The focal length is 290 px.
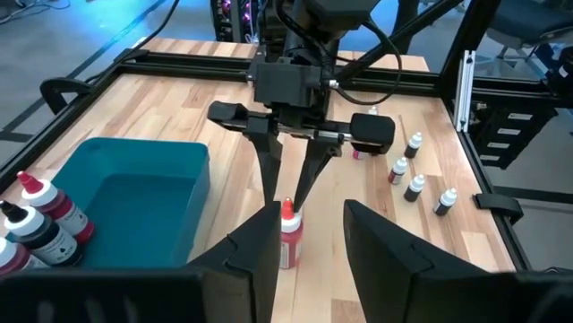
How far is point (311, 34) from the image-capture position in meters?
0.255

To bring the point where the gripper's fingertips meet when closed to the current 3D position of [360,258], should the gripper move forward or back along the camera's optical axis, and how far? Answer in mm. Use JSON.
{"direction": "back", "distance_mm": 24}

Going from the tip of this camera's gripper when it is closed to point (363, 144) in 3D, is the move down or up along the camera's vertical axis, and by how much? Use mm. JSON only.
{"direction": "up", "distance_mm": 39}

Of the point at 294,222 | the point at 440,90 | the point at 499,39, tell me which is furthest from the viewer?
the point at 499,39

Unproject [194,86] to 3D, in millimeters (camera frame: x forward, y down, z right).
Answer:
(635, -169, -206)

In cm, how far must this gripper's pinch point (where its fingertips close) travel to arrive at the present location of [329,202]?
32.6

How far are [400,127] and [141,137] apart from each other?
0.478 meters

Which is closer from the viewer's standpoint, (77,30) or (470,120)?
(470,120)

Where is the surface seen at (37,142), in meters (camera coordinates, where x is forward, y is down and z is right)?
(0.485, -0.037, -0.425)

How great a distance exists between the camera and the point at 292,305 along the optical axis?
1.080 feet

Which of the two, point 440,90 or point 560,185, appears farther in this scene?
point 560,185

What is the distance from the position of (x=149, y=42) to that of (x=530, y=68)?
2.880 metres

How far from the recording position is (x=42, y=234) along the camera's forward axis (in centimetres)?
30.1

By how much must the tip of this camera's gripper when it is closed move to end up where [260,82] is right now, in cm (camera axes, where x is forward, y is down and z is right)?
(12.4, -8.4, -3.2)

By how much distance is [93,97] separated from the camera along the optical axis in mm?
589

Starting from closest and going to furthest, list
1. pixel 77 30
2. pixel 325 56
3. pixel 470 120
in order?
1. pixel 325 56
2. pixel 470 120
3. pixel 77 30

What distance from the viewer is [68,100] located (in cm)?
59.5

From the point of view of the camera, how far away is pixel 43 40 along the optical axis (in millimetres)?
2657

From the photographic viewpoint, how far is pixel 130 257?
36.4 centimetres

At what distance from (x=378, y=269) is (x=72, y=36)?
11.759ft

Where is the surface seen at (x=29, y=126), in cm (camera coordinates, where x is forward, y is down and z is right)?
(183.6, -24.3, -166.1)

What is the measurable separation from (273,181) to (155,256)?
196mm

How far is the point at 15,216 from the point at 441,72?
2.328 feet

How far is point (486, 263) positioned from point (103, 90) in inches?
29.62

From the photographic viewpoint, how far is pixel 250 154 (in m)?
0.493

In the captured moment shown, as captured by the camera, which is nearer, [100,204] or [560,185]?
[100,204]

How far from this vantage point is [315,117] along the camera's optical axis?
278 millimetres
